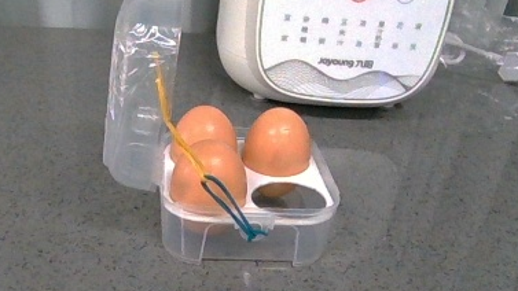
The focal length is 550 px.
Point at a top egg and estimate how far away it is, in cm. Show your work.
Position in the image: (278, 142)
Edges: (246, 139), (310, 144)
Span in pixels = sqrt((310 - 246)^2 + (144 - 139)^2) = 64 px
True span: about 3.9 cm
Distance from the camera = focal length * true span / span in pixels = 550 * 3.9 / 64 = 33.5 cm
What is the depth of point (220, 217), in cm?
29.2
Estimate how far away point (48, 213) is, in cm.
34.5
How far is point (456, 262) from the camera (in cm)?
32.3
